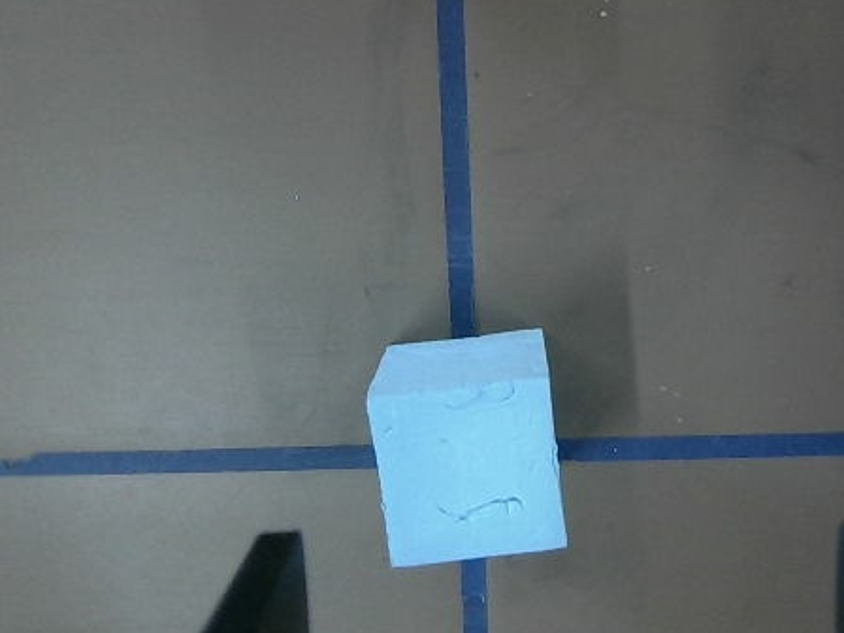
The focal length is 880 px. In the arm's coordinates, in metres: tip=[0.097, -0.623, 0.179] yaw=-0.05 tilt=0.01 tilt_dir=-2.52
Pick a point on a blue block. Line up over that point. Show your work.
Blue block: at (462, 405)
Spot straight below the gripper: (542, 354)
Gap right in the picture ≈ -0.026 m
Gap up in the picture ≈ -0.012 m
Picture right, in the arm's axes = (cos(yaw), sin(yaw)) = (cos(-0.05), sin(-0.05)) = (0.999, -0.050)
Picture up, in the arm's axes = (-sin(yaw), cos(yaw)) = (0.050, 0.999)
Move = gap right · picture right + gap up · picture up = -0.026 · (0.999, -0.050) + (-0.012) · (0.050, 0.999) = (-0.027, -0.011) m
Goal = tip + move = (0.097, -0.623) + (-0.027, -0.011) = (0.070, -0.634) m
Distance to move = √((-0.027)² + (-0.011)²) = 0.029 m
Lined up before moving (within 0.02 m)? 0.029 ≥ 0.02, so no
